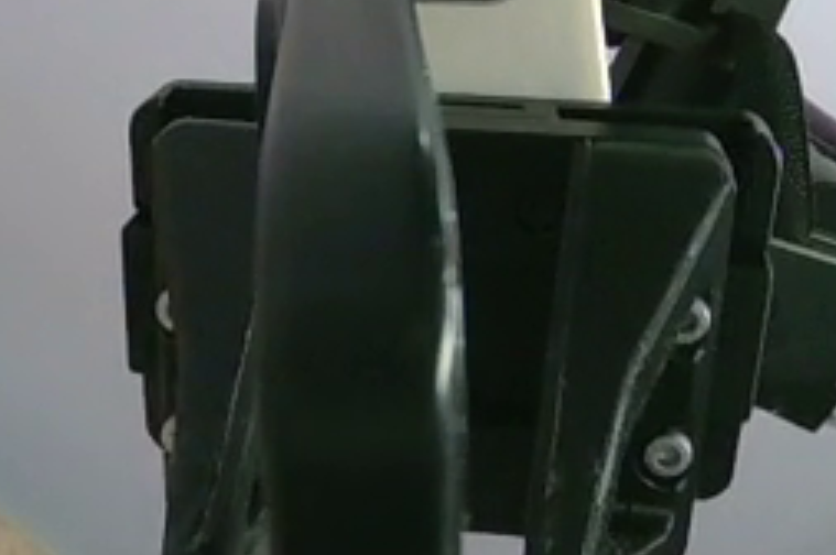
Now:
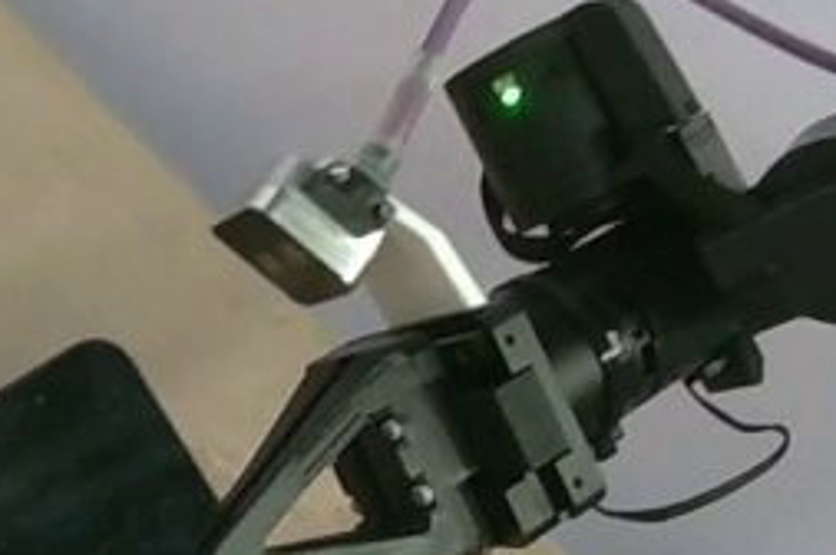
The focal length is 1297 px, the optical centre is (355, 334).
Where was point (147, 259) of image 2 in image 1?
out of view
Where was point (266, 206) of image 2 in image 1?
moved
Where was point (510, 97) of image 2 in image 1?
moved
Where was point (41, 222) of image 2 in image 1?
out of view
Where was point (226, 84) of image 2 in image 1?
out of view
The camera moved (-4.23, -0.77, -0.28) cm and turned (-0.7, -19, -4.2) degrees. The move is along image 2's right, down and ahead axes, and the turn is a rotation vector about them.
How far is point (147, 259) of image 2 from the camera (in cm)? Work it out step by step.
In image 1: out of view, so can't triangulate
Estimated depth ≈ 67.6 cm
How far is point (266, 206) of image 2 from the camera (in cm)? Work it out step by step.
In image 1: it moved, so can't triangulate
Estimated depth ≈ 37.8 cm
